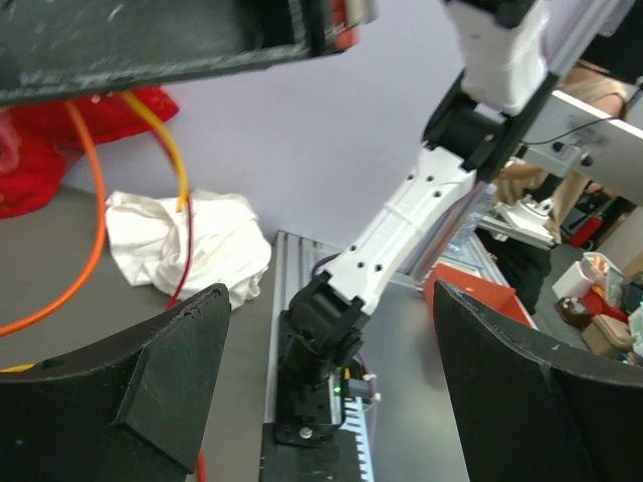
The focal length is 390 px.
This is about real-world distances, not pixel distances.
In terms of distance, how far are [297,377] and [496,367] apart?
407 mm

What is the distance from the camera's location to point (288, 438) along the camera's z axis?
0.425 meters

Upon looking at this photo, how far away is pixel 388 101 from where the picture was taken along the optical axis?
64.0 centimetres

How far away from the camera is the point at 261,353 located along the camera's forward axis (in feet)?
1.680

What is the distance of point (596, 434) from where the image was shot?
0.057 meters

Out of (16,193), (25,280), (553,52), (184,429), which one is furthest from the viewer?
(553,52)

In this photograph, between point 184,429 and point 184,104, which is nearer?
point 184,429

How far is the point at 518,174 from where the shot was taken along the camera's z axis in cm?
128.1

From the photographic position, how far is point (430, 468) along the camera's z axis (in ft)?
1.552

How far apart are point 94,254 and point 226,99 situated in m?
0.306

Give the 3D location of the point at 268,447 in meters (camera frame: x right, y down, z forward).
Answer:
(-0.062, 0.219, 0.415)

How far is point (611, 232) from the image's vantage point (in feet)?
10.611

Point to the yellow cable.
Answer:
(178, 159)

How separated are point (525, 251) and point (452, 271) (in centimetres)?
75.3

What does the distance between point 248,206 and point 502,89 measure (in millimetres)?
443

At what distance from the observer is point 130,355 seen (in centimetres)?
8.0

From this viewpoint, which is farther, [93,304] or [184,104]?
[184,104]

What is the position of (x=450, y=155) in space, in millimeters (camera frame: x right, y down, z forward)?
(133, -93, 421)

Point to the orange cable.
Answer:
[100,200]
